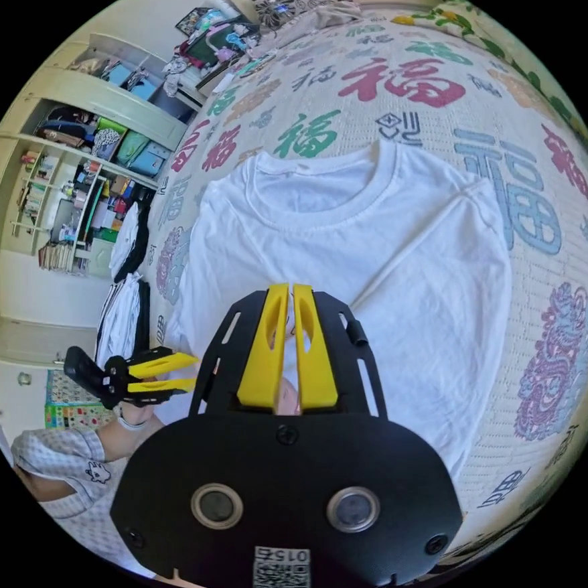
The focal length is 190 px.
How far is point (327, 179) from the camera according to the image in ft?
0.770

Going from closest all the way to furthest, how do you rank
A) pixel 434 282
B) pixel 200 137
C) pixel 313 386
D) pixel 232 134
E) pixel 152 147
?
pixel 313 386 < pixel 434 282 < pixel 232 134 < pixel 200 137 < pixel 152 147

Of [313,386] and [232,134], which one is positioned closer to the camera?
[313,386]

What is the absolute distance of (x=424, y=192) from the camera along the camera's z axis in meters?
0.171

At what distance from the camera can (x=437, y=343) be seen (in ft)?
0.517

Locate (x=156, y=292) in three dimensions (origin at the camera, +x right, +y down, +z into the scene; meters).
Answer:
(-0.432, -0.002, 0.496)

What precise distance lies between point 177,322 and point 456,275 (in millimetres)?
525

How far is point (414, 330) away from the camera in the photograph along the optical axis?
6.75 inches

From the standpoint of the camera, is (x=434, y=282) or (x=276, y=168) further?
(x=276, y=168)

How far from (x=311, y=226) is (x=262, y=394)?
0.223 m

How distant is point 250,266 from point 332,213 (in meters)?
0.147

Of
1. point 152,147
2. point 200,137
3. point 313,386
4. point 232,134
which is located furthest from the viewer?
point 152,147

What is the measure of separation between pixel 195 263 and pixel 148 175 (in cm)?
287.5

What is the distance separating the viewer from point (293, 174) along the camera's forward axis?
266 millimetres

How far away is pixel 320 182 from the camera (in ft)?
0.788

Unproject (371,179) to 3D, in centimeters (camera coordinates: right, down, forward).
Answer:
(10.1, -14.7, 20.5)

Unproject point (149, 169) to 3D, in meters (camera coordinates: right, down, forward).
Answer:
(-2.022, -1.743, 1.806)

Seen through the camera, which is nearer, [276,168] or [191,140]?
[276,168]

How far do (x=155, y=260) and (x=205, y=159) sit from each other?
1.206 ft

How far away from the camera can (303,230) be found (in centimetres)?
24.6

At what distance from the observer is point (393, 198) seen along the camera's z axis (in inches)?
7.51

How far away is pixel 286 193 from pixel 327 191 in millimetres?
68

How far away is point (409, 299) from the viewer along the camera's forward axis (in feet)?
0.581
